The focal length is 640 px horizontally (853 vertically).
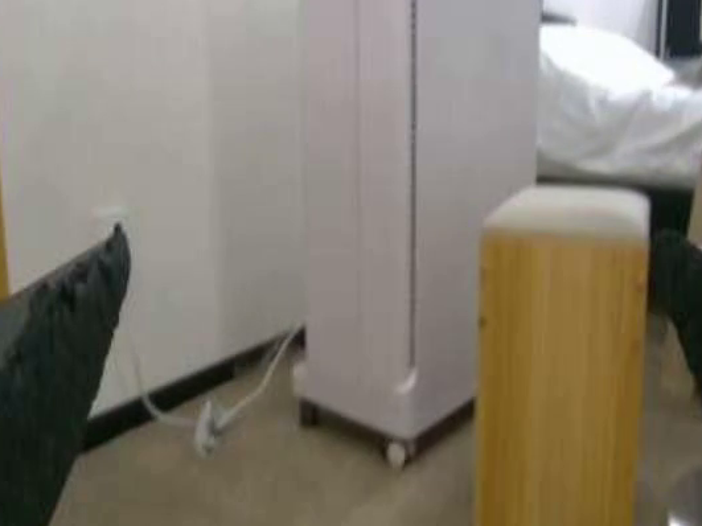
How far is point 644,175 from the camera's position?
2010 mm

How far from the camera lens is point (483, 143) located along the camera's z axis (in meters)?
1.379

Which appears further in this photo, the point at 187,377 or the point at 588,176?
the point at 588,176

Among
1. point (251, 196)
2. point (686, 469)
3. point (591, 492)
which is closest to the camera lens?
point (591, 492)

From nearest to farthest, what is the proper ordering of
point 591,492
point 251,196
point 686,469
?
point 591,492 < point 686,469 < point 251,196

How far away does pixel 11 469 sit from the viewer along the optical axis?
8.3 cm

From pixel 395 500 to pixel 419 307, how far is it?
28.2 cm

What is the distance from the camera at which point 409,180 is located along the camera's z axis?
1.200 metres

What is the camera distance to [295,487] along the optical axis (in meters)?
1.267

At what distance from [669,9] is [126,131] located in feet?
15.035

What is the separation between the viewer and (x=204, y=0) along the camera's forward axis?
153.2 centimetres

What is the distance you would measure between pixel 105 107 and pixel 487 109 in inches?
32.24

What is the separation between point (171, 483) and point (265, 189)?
0.684 metres

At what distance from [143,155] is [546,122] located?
53.87 inches

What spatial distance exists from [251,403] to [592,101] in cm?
133.1

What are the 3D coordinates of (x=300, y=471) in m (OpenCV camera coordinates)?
(-0.104, 0.320, 1.318)

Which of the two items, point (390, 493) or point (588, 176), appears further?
point (588, 176)

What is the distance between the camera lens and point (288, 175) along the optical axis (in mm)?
1809

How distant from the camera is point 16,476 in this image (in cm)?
8.5

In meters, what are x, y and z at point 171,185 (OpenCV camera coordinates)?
(-0.427, -0.138, 1.513)

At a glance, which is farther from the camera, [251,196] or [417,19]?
[251,196]

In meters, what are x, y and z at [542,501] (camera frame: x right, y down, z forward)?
(0.306, 0.286, 1.031)

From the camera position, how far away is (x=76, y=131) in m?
1.325
